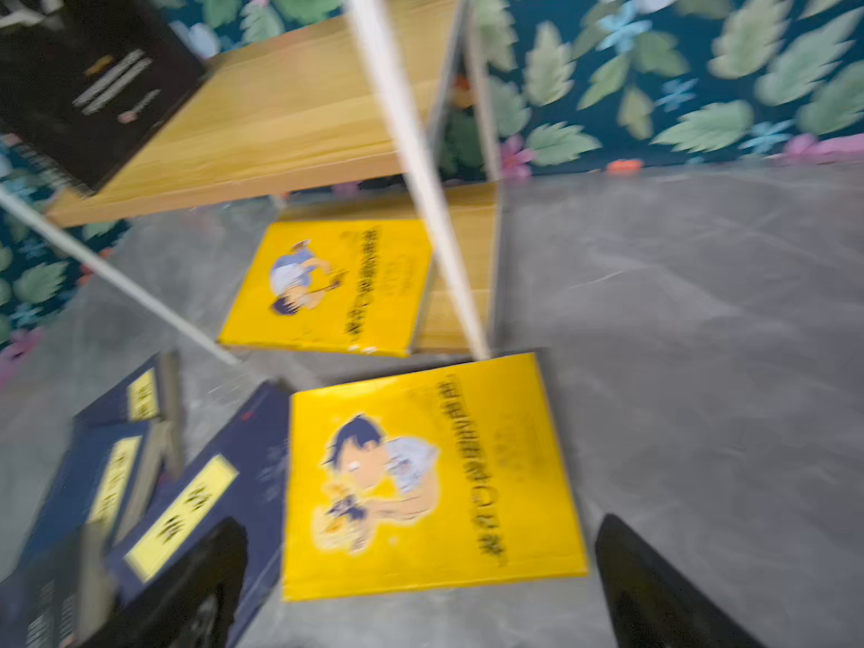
Along the gripper's own axes, the yellow label at (160, 542) is offset from the fingertips by 21.5 cm left, 21.3 cm down and 14.6 cm forward.
The camera sees the navy book at (230, 484) at a depth of 33.6 cm.
The up/down move of the end effector in its own frame that lines it up with the outermost black book at (79, 72) is 11.3 cm up.
Along where the gripper points, the separation between its tips and the outermost black book at (79, 72) is 22.9 cm.
The lateral correction needed for the outermost black book at (79, 72) is to the left.
